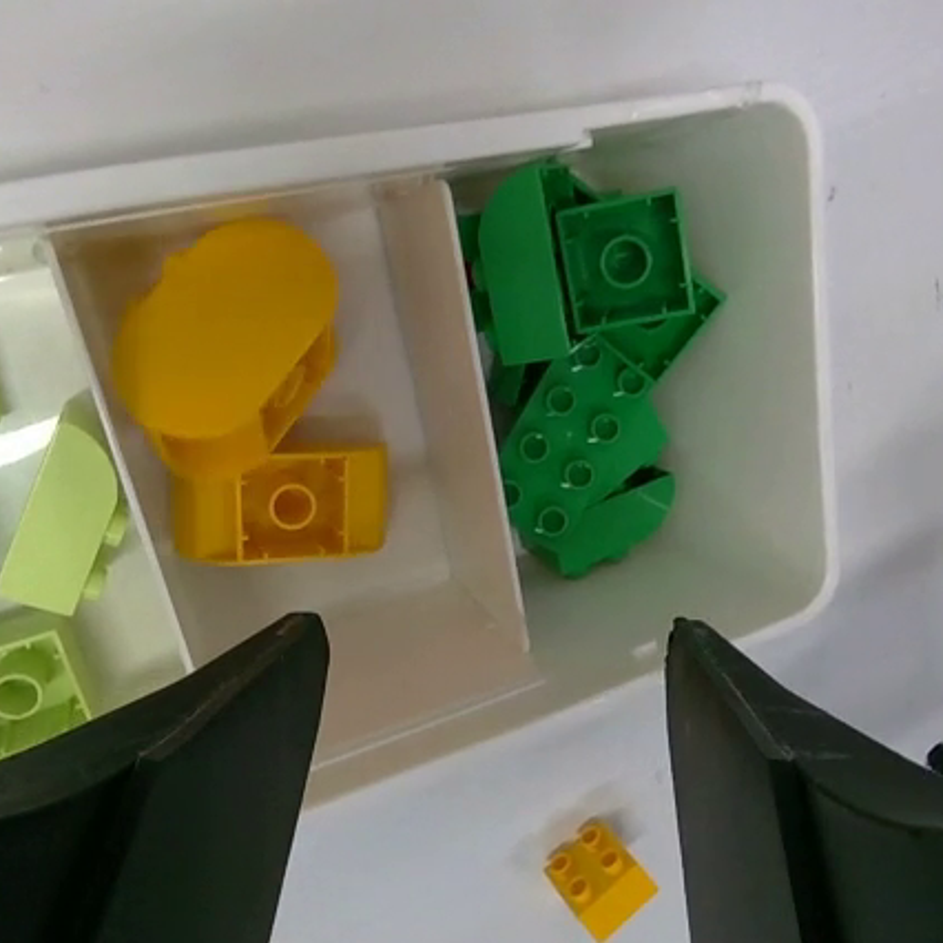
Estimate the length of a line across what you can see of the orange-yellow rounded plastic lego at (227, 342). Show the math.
Physical size ≈ 5.0 cm
Endpoints: (156, 285), (305, 404)
Size in the image = √((305 − 156)² + (404 − 285)²) = 191 px
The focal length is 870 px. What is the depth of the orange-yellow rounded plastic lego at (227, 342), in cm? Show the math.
Distance from the camera = focal length × physical size / size in the image = 870 × 5.0 / 191 = 22.8 cm
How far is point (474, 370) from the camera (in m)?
0.217
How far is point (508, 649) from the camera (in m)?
0.259
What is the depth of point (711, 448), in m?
0.277
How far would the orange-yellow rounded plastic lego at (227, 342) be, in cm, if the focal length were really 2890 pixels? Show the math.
Distance from the camera = focal length × physical size / size in the image = 2890 × 5.0 / 191 = 75.7 cm
